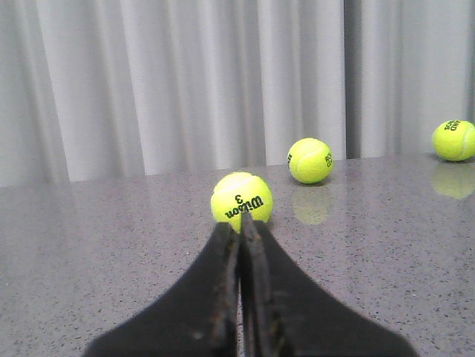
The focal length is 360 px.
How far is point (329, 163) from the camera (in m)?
0.526
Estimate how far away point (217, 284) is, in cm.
7.9
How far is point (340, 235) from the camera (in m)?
0.377
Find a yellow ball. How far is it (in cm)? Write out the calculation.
Location: (454, 137)
Endpoints: (453, 120), (453, 161)
Size in the image = 161 - 120 = 41 px
Actual size ≈ 6.2 cm
Depth = focal length × actual size / size in the image = 360 × 6.2 / 41 = 54.4 cm
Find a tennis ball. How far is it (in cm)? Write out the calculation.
Location: (309, 156)
Endpoints: (306, 138), (313, 182)
Size in the image = √((313 - 306)² + (182 - 138)²) = 45 px
Actual size ≈ 6.4 cm
Depth = focal length × actual size / size in the image = 360 × 6.4 / 45 = 51.2 cm
